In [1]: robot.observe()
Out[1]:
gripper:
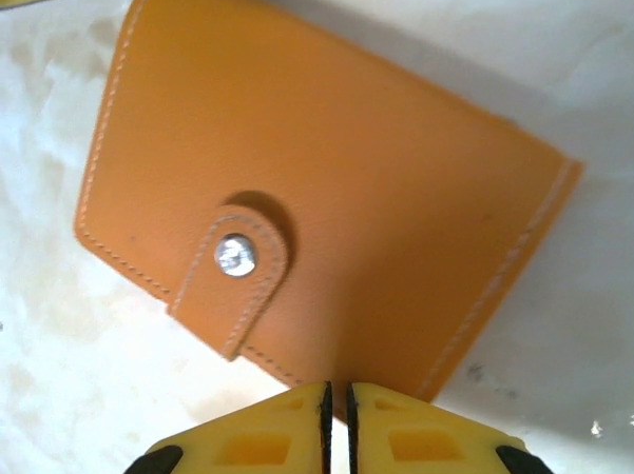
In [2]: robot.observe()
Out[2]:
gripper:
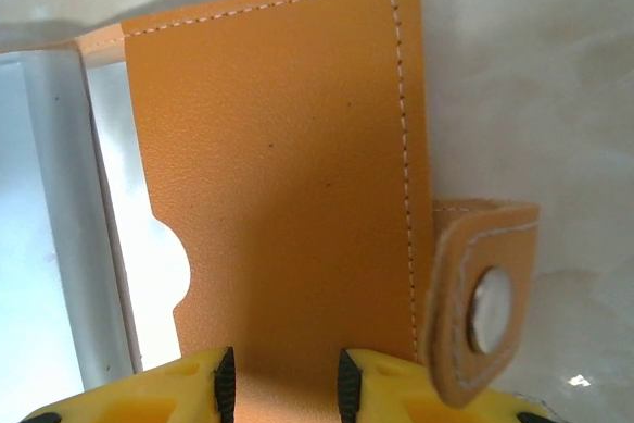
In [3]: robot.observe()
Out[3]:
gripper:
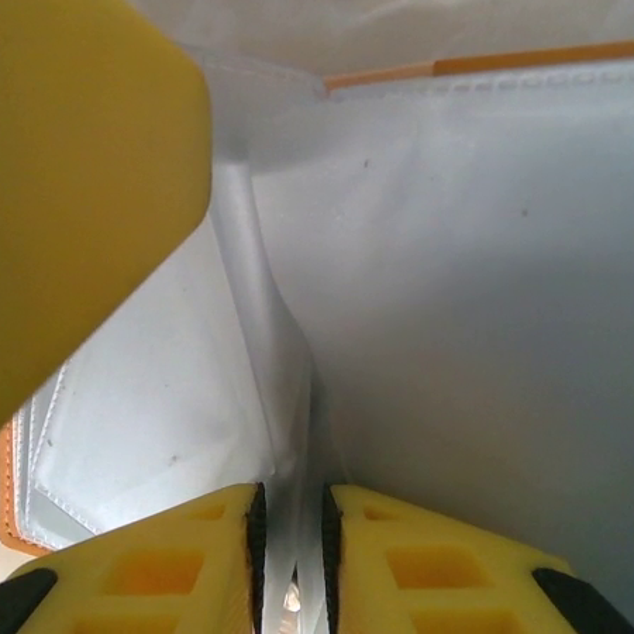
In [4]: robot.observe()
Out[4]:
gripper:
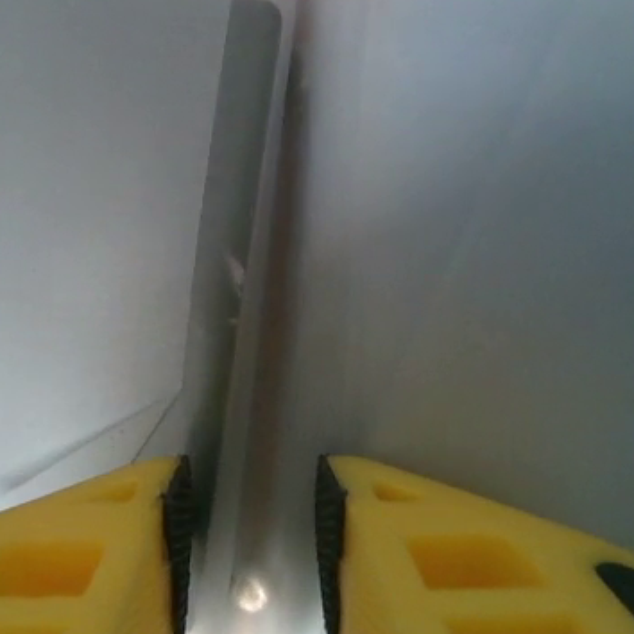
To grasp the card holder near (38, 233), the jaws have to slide left.
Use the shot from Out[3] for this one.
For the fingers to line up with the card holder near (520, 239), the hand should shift 3.0 centimetres to the right.
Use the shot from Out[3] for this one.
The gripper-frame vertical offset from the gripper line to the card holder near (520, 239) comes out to 4.7 centimetres up.
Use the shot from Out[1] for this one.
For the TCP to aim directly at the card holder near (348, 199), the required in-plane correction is 0.2 centimetres to the right and 4.4 centimetres up.
